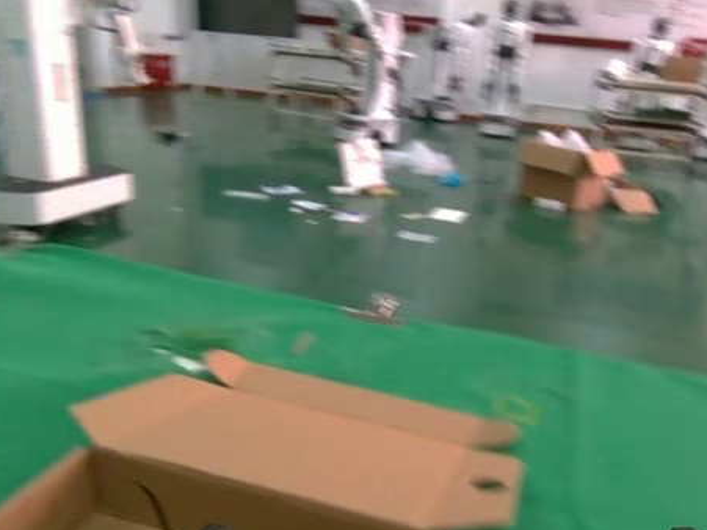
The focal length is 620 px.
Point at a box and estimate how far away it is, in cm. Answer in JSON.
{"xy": [334, 479], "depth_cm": 41.3}
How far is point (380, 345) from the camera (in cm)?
68.7
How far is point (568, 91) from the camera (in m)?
5.74
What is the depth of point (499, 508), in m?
0.39
